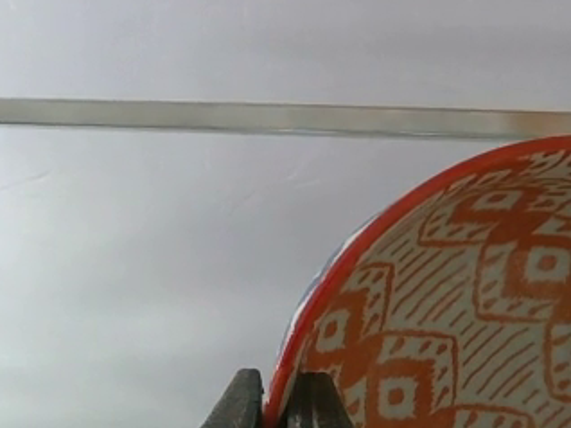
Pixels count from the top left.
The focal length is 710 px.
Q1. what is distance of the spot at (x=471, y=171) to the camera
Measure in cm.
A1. approx. 12.5 centimeters

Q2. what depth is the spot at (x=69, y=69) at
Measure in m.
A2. approx. 0.447 meters

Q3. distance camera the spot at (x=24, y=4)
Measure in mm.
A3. approx. 432 millimeters

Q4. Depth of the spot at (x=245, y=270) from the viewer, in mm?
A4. approx. 512 millimeters

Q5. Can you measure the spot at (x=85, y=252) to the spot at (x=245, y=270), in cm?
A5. approx. 12.1 centimeters

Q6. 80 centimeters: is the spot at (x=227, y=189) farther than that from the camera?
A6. no

